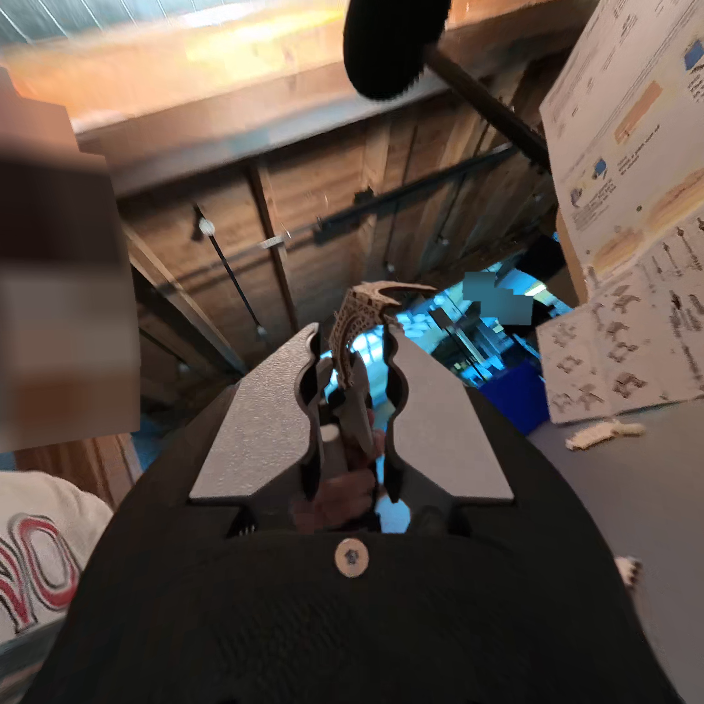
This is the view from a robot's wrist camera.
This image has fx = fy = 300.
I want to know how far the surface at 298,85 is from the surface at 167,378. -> 4.32 metres
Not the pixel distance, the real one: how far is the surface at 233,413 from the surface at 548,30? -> 3.76 metres
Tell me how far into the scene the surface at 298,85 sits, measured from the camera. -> 1.74 metres
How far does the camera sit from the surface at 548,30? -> 2.33 metres
